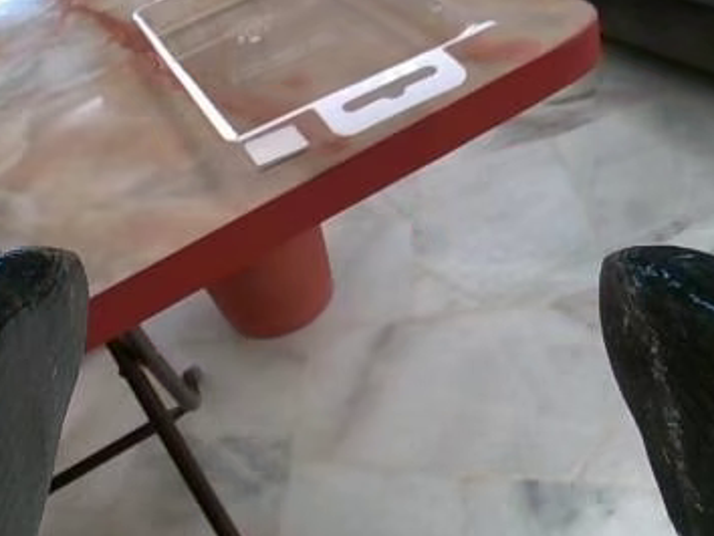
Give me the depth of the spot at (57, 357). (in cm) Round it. 9 centimetres
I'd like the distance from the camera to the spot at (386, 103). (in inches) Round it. 11 inches
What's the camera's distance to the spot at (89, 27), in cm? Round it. 46 centimetres
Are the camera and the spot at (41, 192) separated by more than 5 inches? yes
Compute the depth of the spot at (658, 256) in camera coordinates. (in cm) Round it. 9 centimetres
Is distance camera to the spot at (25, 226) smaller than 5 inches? no
